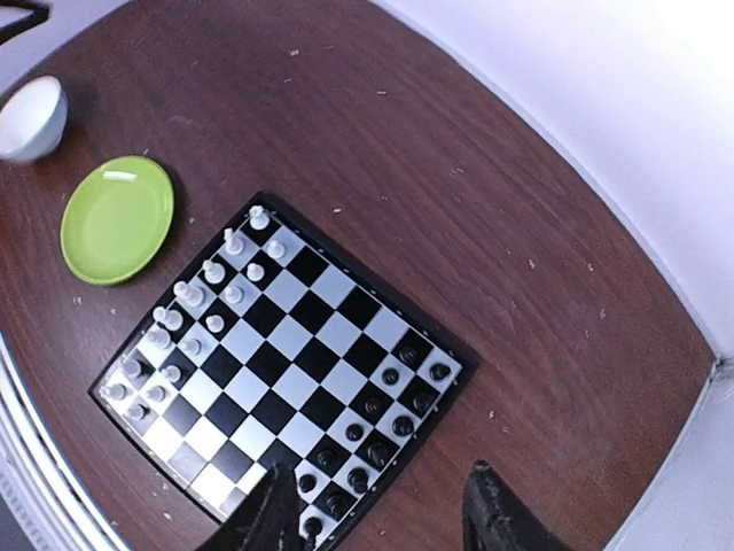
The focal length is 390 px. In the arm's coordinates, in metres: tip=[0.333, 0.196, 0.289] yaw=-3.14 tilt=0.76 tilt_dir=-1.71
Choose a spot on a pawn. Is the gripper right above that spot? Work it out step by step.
Pawn: pixel (215, 272)
Where the gripper would land: (342, 428)
Error right in the picture ≈ -0.124 m
Error up in the picture ≈ 0.140 m
Picture right, in the arm's axes = (cos(yaw), sin(yaw)) = (cos(-3.14), sin(-3.14)) = (-1.000, -0.002)
Picture up, in the arm's axes = (-sin(yaw), cos(yaw)) = (0.002, -1.000)
Move = error right × picture right + error up × picture up = -0.124 × (-1.000, -0.002) + 0.140 × (0.002, -1.000) = (0.124, -0.140) m
New position = tip + move = (0.333, 0.196) + (0.124, -0.140) = (0.457, 0.056) m
Distance to move = √(0.124² + (-0.140)²) = 0.187 m
Lined up (within 0.02 m)? 0.187 ≥ 0.02, so no
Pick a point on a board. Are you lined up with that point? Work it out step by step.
Board: pixel (327, 378)
Where the gripper would land: (342, 428)
Error right in the picture ≈ -0.014 m
Error up in the picture ≈ 0.047 m
Picture right, in the arm's axes = (cos(yaw), sin(yaw)) = (cos(-3.14), sin(-3.14)) = (-1.000, -0.002)
Picture up, in the arm's axes = (-sin(yaw), cos(yaw)) = (0.002, -1.000)
Move = error right × picture right + error up × picture up = -0.014 × (-1.000, -0.002) + 0.047 × (0.002, -1.000) = (0.014, -0.047) m
New position = tip + move = (0.333, 0.196) + (0.014, -0.047) = (0.347, 0.149) m
Distance to move = √(0.014² + (-0.047)²) = 0.049 m
Lined up (within 0.02 m)? 0.049 ≥ 0.02, so no
